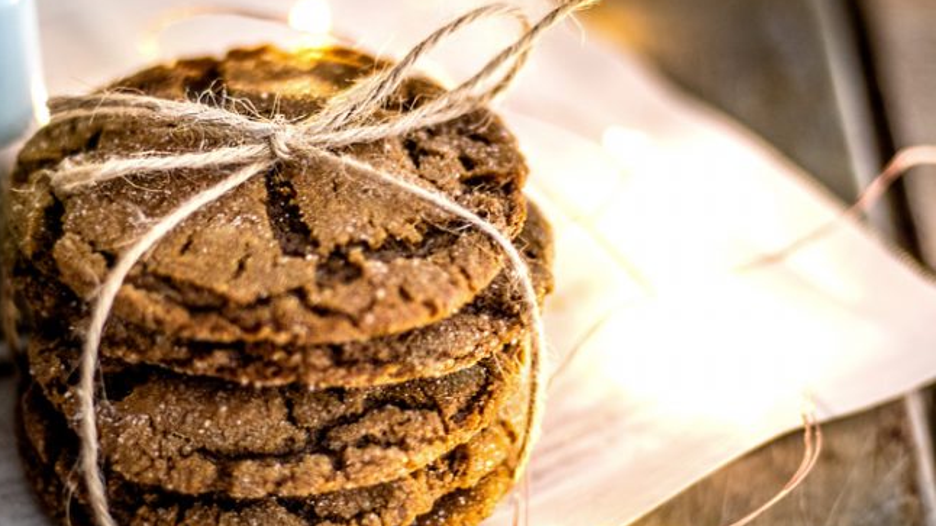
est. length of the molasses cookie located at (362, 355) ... 72 millimeters.
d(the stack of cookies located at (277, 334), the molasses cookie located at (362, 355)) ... 14 millimeters.
